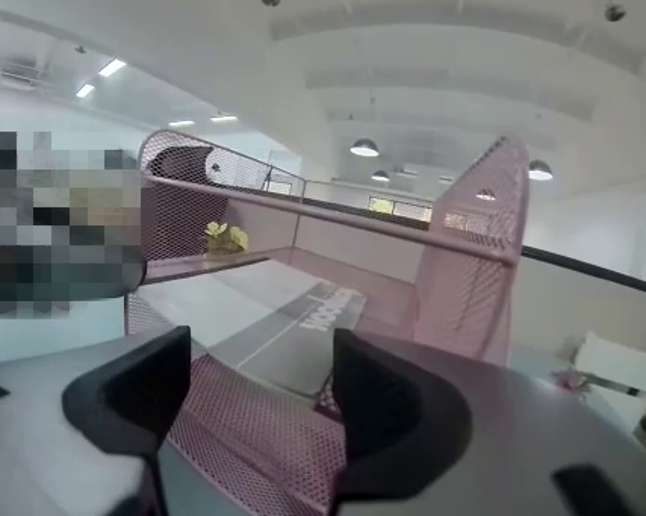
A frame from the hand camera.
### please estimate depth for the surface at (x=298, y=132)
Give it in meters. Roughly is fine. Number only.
4.2

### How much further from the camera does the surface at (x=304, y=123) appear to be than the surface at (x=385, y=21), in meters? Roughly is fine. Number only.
2.1

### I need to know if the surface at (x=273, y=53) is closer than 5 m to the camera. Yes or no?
yes

